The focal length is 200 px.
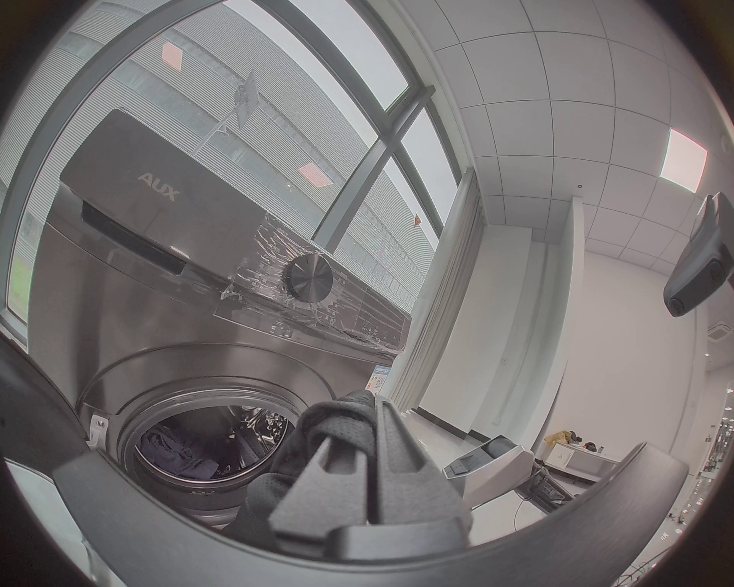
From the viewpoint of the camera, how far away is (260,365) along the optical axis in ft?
0.742

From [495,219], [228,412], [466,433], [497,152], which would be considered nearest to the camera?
[228,412]

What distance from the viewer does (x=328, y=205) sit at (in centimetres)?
111.4

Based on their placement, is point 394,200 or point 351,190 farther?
point 394,200

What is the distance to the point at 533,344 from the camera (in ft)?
6.436

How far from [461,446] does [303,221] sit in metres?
2.499

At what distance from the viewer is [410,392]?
1950 millimetres

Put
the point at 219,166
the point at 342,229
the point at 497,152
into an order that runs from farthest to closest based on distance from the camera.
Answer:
the point at 497,152 → the point at 342,229 → the point at 219,166

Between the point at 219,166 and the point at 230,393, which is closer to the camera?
the point at 230,393

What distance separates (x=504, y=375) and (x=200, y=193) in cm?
288.0

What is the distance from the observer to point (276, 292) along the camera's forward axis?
209 mm

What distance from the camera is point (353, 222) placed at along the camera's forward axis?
120.2 centimetres

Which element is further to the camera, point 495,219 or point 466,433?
point 495,219

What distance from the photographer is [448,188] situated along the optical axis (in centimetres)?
195.3

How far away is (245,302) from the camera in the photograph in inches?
7.47

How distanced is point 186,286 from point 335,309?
0.602ft

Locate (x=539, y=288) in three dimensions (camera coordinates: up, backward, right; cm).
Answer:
(5.2, -211.4, 232.7)

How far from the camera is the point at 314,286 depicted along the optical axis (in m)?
0.234

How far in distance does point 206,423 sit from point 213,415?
3.2 cm

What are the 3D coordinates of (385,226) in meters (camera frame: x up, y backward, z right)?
(0.498, -1.433, 0.144)

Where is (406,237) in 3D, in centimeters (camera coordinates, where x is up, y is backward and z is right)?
(47.3, -165.8, 34.4)

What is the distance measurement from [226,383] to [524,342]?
9.443 feet

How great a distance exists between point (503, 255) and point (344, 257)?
7.778 feet
